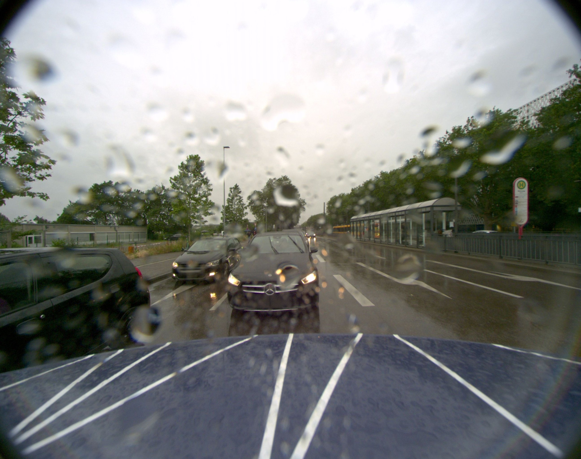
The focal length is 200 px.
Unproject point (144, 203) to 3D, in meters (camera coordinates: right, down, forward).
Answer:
(-40.56, -7.87, 56.44)

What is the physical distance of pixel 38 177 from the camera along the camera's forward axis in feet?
25.7

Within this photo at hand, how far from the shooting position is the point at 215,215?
20.4m

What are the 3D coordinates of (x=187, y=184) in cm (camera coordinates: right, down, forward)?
(-902, -406, 1760)

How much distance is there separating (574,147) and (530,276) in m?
27.5

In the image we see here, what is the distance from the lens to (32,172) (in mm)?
7684

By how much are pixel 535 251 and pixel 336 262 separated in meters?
7.01

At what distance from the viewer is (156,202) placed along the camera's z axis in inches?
2295

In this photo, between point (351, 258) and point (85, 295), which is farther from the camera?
point (351, 258)

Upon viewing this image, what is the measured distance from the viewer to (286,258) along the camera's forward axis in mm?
5215

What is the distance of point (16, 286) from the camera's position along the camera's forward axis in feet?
6.06

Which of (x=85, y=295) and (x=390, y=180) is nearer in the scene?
(x=85, y=295)

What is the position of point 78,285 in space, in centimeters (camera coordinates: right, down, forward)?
(-275, 69, 263)

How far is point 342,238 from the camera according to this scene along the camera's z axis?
32621 millimetres

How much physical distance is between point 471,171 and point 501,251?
26.5m

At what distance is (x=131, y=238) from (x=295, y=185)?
45.0 m

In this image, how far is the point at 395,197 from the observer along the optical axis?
5095cm

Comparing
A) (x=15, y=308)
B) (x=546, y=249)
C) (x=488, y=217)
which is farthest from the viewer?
(x=488, y=217)

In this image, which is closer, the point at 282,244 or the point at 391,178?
the point at 282,244

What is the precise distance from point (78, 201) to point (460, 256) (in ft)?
271

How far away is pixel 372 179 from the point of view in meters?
60.2

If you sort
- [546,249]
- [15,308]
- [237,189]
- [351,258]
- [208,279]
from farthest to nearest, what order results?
[237,189] → [351,258] → [546,249] → [208,279] → [15,308]

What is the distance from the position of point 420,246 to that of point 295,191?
1929 inches
